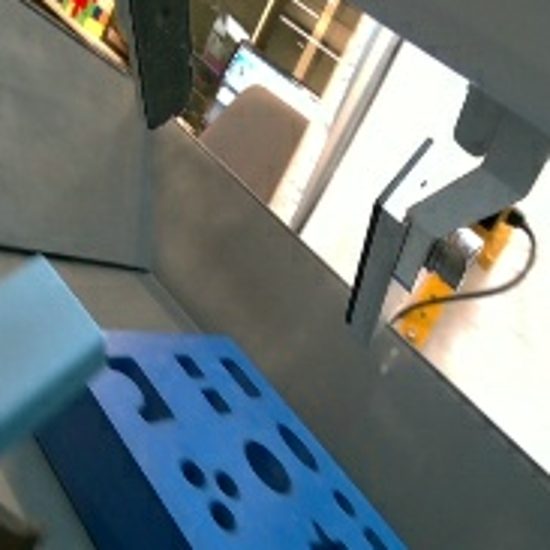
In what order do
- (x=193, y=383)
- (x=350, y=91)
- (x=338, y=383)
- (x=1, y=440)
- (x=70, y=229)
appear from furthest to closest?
(x=350, y=91), (x=338, y=383), (x=70, y=229), (x=193, y=383), (x=1, y=440)

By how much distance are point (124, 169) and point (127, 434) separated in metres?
0.40

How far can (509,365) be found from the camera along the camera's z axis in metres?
0.58

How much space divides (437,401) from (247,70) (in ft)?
6.50

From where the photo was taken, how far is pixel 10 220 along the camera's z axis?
42.5 cm

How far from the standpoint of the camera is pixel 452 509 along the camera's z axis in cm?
50.4

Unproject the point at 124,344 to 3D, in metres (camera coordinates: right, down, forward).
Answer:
(-0.110, 0.038, 0.335)

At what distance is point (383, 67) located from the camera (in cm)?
63.9

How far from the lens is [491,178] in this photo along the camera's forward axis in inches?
3.49

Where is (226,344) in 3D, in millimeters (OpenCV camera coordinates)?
(-49, 52, 469)

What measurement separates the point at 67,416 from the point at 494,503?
0.43 m

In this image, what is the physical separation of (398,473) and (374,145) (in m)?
0.32

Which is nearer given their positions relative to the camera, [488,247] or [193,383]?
[193,383]

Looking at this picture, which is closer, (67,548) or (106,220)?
(67,548)

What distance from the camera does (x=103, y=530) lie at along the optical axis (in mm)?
258

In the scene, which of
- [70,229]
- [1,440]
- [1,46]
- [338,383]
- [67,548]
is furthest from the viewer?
[338,383]

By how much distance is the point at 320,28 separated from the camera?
11.599ft

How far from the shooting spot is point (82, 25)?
8.756 feet

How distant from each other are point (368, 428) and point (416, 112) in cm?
32.0

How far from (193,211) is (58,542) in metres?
0.42

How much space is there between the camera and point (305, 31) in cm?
355.9

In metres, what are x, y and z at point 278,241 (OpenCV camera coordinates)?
(0.003, -0.031, 0.600)

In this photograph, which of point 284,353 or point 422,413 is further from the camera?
point 284,353
